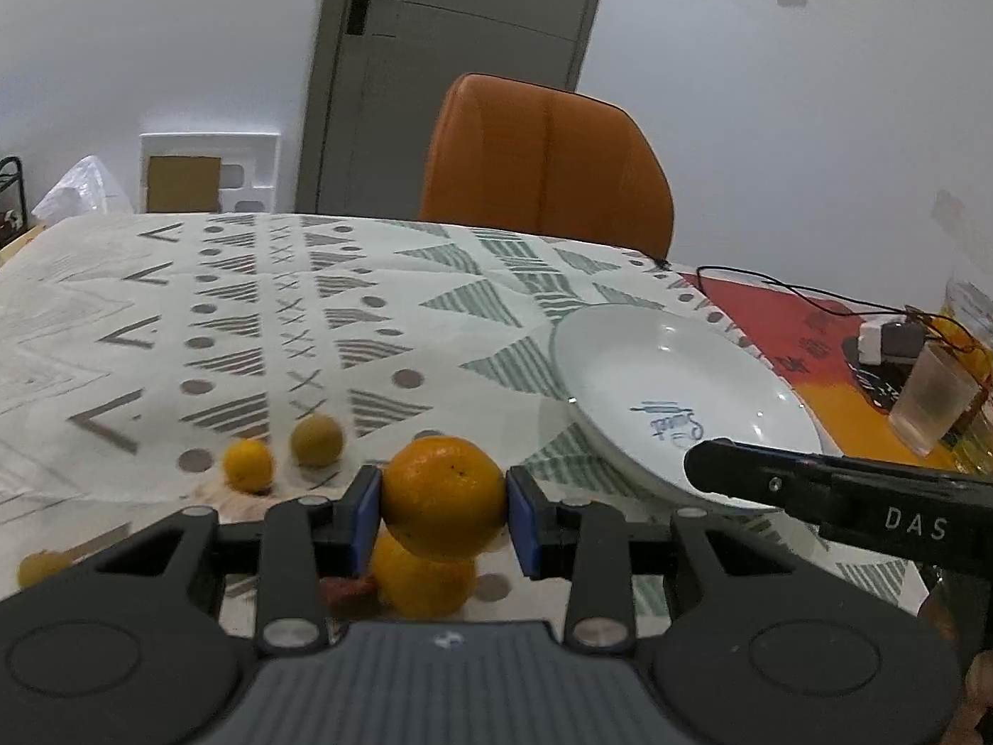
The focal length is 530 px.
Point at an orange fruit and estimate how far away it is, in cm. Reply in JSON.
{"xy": [441, 492], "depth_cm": 13.1}
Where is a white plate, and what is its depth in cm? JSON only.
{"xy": [654, 383], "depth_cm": 36.5}
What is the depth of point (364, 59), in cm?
142.5
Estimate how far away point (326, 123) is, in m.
1.51
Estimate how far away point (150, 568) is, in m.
0.08
